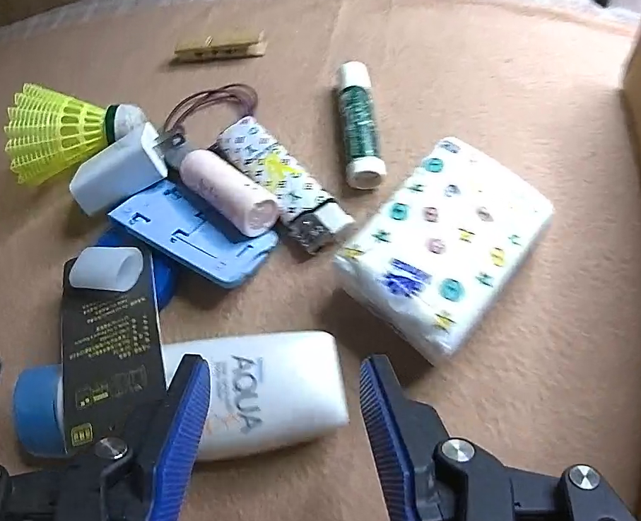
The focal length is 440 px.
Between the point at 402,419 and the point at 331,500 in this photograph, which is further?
the point at 331,500

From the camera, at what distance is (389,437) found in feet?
0.285

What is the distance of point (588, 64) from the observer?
0.202 m

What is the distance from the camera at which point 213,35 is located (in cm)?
26.0

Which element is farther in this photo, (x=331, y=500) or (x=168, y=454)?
(x=331, y=500)

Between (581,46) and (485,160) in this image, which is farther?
(581,46)

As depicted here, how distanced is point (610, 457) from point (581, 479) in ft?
0.323

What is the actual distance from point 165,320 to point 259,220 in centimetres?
6.2

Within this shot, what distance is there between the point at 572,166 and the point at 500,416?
121mm

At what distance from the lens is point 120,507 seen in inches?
2.43

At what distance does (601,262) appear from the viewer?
0.163 metres

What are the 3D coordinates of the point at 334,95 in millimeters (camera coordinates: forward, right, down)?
(220, 9, -87)

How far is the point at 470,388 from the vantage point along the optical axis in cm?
15.5

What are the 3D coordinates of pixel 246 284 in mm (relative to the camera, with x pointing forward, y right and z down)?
(187, -32, 11)

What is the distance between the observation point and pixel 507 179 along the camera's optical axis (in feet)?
0.511

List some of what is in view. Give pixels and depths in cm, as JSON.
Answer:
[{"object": "wooden clothespin", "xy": [220, 47], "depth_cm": 23.9}, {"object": "pink tube", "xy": [227, 191], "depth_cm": 17.9}, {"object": "black card", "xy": [110, 335], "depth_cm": 16.3}, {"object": "tissue pack", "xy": [443, 244], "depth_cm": 14.9}, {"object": "blue plate", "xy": [197, 237], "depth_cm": 18.4}, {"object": "glue stick", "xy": [360, 123], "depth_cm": 19.2}]

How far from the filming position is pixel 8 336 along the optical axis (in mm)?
199

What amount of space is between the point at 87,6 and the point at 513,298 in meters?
0.433
